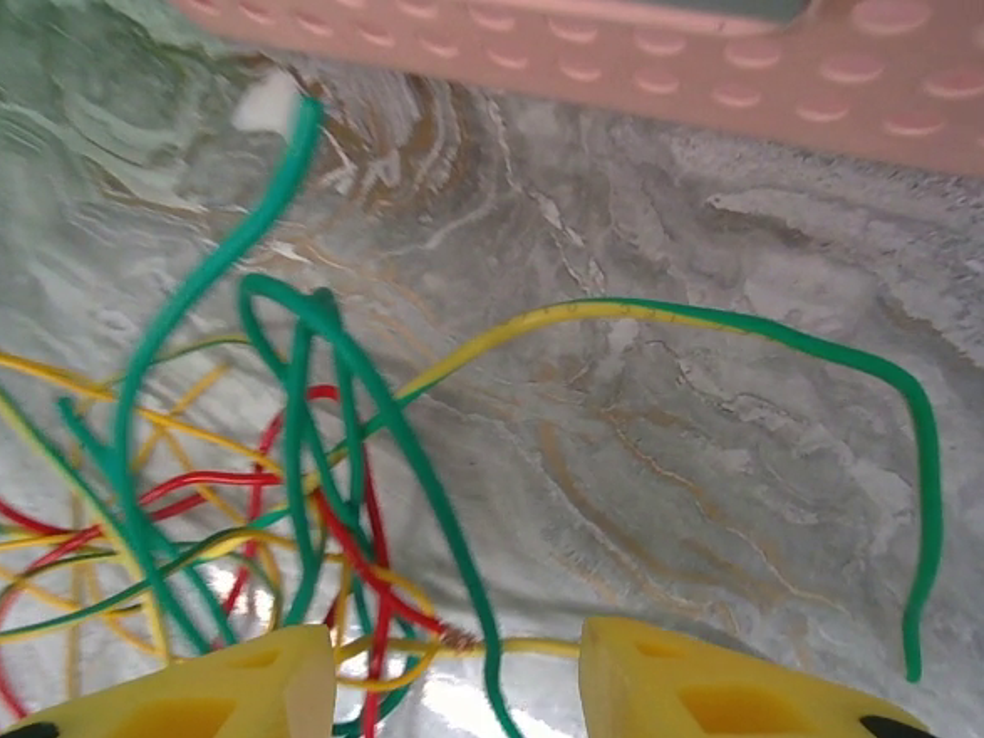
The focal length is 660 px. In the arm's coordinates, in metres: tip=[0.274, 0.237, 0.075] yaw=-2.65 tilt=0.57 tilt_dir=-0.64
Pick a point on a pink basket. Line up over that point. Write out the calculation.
Pink basket: pixel (877, 79)
Going straight down, the gripper lands at: (522, 575)
Offset right in the image ≈ 0.062 m
Offset up in the image ≈ 0.082 m
Image right, in the arm's axes = (cos(yaw), sin(yaw)) = (cos(-2.65), sin(-2.65)) = (-0.882, -0.472)
Image up, in the arm's axes = (-sin(yaw), cos(yaw)) = (0.472, -0.882)
Move = offset right · image right + offset up · image up = 0.062 · (-0.882, -0.472) + 0.082 · (0.472, -0.882) = (-0.016, -0.102) m
Target = tip + move = (0.274, 0.237) + (-0.016, -0.102) = (0.258, 0.135) m
Distance to move = √((-0.016)² + (-0.102)²) = 0.103 m
Lined up before the move (within 0.02 m)? 0.103 ≥ 0.02, so no
